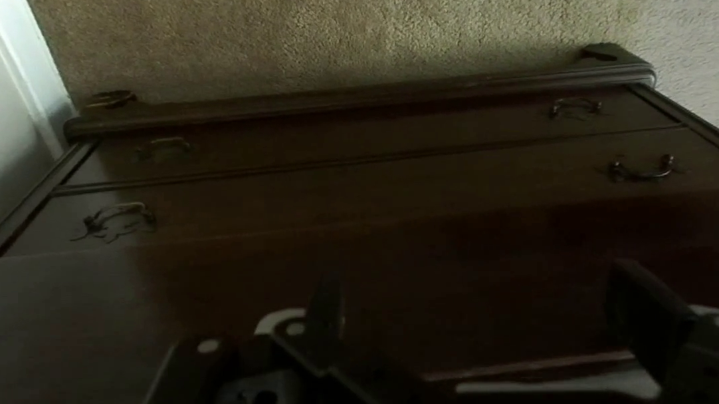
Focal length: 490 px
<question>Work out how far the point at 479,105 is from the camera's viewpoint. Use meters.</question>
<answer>0.726 m</answer>
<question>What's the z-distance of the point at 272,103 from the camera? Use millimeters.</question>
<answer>754 mm</answer>
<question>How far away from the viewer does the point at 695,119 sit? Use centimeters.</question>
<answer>61.6 cm</answer>
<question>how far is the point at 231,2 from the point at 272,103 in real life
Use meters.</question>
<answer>0.165 m</answer>
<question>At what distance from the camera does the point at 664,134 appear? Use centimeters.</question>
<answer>59.0 cm</answer>
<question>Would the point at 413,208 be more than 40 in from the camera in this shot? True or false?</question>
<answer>false</answer>
